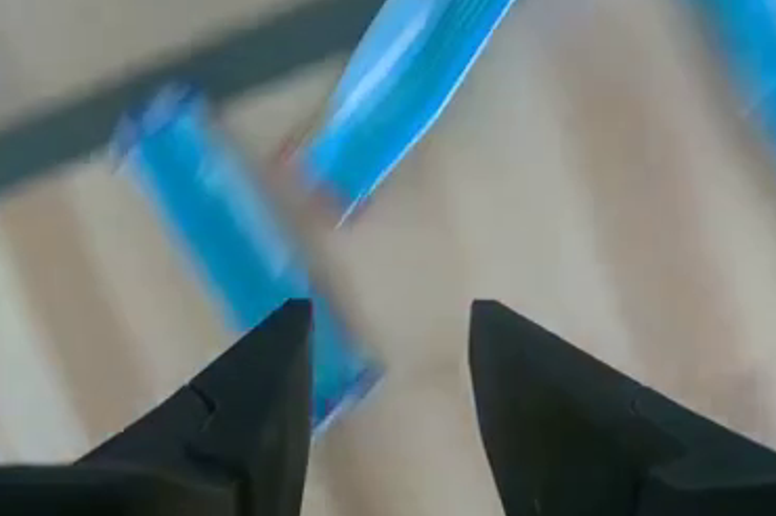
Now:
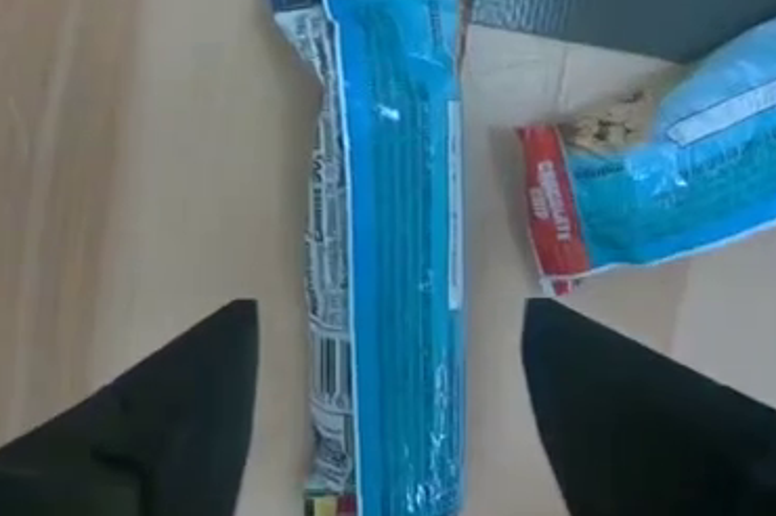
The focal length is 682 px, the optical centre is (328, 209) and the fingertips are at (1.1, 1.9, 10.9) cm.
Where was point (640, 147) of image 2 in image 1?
[330, 127]
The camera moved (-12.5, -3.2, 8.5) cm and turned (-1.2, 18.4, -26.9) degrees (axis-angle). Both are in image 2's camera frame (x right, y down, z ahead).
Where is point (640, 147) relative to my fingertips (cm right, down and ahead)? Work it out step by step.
Match in image 1: (330, 127)
Lens distortion: small
With the camera's turn undone = (330, 127) rotated by (1.2, -18.4, 26.9) degrees = (155, 67)
Shift in x = 155 - 640 = -485 px
Pixels from centre = 155 - 328 = -173 px
Depth = (focal length × move right - pixels from centre × move ahead) / shift = (682 × (-12.5) - (-173) × 8.5) / (-485) = (-8525 - (-1470.5)) / (-485) = -7054.5 / (-485) = 14.5 cm
Right of the camera = (x - centre x) × depth / focal length = (640 - 328) × 14.5 / 682 = 6.6 cm
Down from the camera = (y - centre y) × depth / focal length = (147 - 209) × 14.5 / 682 = -1.3 cm
Offset = (right, down, depth) - fingertips = (6.6, -1.3, 14.5) - (1.1, 1.9, 10.9) = (5.5, -3.2, 3.6) cm
Would closing now pinch that exact spot? no
